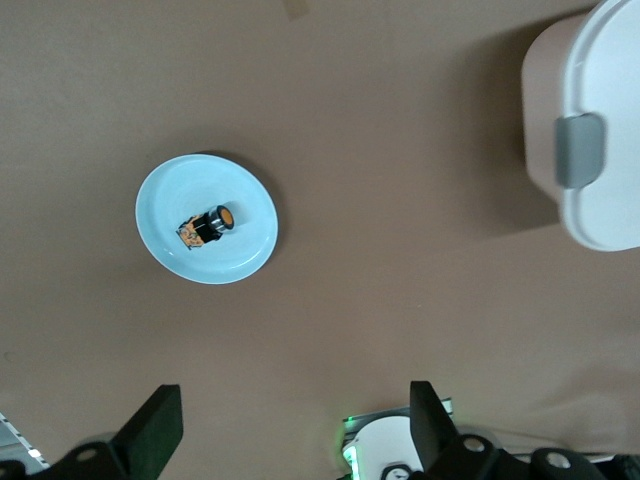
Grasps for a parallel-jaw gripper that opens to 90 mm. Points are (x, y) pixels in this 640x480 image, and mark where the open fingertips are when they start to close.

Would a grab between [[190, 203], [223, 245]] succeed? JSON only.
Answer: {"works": true}

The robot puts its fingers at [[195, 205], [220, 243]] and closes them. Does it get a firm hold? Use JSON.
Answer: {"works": true}

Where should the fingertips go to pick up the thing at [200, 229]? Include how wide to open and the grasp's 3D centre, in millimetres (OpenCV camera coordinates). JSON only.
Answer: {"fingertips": [[196, 205], [219, 242]], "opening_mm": 60, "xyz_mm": [-154, -27, 522]}

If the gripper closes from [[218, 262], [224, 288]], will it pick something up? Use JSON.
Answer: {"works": true}

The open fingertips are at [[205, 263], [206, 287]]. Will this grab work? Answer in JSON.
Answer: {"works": true}

